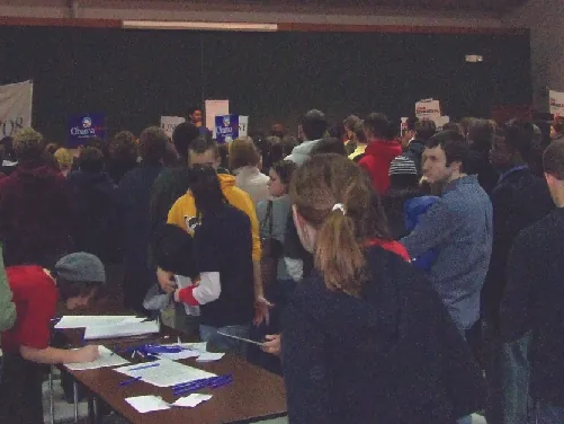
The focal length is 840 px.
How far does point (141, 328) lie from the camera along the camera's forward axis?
3715mm

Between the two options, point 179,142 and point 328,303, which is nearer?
point 328,303

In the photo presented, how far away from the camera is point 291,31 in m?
13.3

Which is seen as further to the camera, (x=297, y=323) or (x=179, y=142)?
(x=179, y=142)

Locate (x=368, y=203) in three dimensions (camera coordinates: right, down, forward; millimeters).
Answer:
(180, -18, 1753)

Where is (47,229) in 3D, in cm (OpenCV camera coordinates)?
(-112, 8, 400)

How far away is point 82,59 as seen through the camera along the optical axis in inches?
473

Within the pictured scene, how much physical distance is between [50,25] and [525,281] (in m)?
10.5

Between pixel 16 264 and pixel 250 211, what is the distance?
1252 millimetres

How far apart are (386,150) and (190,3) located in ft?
27.5

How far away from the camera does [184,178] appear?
4209mm

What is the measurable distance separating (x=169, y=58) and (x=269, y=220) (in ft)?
27.6

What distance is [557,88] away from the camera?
1445 centimetres

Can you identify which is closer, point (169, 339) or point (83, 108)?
point (169, 339)

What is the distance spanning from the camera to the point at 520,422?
383 cm

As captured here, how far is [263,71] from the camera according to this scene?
1318cm

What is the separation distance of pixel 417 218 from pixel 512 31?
12.3 m

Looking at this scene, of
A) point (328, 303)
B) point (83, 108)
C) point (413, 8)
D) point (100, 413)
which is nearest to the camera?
point (328, 303)

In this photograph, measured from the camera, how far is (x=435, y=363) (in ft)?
5.75

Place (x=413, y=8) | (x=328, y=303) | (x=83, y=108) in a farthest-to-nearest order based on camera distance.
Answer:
(x=413, y=8), (x=83, y=108), (x=328, y=303)

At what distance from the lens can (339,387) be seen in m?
1.72

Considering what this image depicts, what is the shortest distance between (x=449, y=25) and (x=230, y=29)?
4.13m

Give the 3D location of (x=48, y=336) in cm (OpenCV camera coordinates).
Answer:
(-85, 45, 306)
